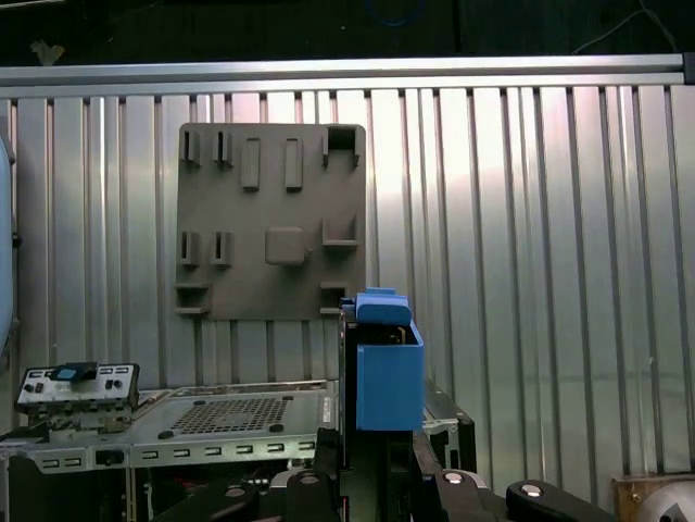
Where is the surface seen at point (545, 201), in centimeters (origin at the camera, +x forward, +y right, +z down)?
(49.4, 22.8, -7.5)

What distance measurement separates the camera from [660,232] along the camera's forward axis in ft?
1.632

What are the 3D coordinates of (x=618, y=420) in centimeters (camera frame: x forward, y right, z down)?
(48.6, 31.0, 17.6)

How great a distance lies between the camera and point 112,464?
0.298m

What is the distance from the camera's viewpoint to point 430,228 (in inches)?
19.18

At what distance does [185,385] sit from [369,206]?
11.19 inches

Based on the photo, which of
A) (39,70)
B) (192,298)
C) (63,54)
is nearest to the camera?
(192,298)

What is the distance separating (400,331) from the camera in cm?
13.4

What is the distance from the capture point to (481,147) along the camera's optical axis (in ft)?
1.618

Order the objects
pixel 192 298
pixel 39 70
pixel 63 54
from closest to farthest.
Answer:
pixel 192 298, pixel 39 70, pixel 63 54

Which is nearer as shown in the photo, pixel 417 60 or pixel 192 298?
pixel 192 298

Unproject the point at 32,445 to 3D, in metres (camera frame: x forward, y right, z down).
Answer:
(0.307, -0.229, 0.129)

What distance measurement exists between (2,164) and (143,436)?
0.319 meters

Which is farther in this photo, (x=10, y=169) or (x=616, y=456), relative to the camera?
(x=616, y=456)

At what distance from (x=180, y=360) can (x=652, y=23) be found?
1.723 m

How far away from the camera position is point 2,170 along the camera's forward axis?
424mm

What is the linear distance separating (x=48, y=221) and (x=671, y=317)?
716mm

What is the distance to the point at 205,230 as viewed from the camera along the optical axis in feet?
1.528

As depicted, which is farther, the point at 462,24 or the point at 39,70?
the point at 462,24

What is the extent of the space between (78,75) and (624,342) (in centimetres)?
69.1

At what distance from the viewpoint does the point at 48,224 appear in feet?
1.542

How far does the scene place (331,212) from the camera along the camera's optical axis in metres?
0.474

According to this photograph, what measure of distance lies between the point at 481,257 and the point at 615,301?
0.541 feet
